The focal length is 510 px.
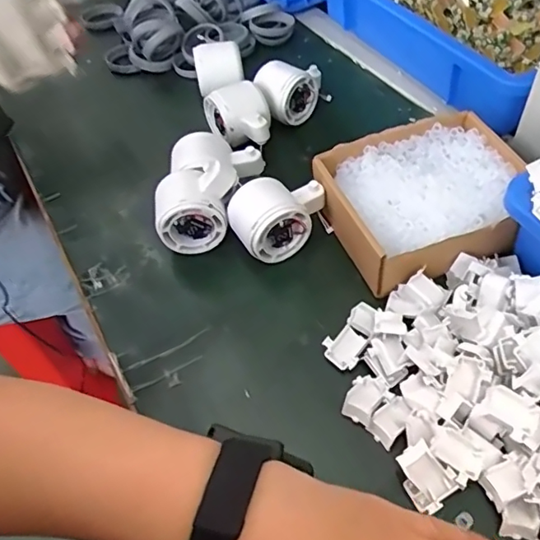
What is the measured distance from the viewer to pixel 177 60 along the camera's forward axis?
660 millimetres

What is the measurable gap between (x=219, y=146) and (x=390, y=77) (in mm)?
272

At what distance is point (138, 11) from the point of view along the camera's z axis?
63.8cm

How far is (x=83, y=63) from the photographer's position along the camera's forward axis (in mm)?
640

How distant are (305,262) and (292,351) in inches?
3.73

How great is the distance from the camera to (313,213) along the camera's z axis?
0.45 metres

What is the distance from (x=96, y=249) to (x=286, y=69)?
0.869ft

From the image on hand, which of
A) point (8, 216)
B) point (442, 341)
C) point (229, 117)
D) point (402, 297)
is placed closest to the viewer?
point (442, 341)

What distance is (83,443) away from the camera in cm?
26.7

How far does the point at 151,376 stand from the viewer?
0.38 m

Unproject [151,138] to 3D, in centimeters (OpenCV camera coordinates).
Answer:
(-15.6, -17.6, 69.6)

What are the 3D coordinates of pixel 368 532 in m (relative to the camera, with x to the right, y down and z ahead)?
(0.051, 0.133, 0.261)

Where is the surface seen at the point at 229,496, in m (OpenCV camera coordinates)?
(-0.018, 0.106, 0.245)

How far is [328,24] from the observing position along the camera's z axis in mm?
710

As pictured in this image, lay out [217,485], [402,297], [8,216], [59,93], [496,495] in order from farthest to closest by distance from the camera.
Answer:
[8,216] > [59,93] > [402,297] > [496,495] > [217,485]

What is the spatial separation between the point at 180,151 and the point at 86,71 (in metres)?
0.27

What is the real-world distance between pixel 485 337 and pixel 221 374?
0.19m

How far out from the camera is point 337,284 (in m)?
0.42

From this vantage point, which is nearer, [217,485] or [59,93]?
[217,485]

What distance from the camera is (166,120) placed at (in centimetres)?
69.0

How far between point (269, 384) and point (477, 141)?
0.951ft

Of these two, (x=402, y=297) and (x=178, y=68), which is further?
(x=178, y=68)

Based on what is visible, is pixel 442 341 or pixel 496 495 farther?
pixel 442 341
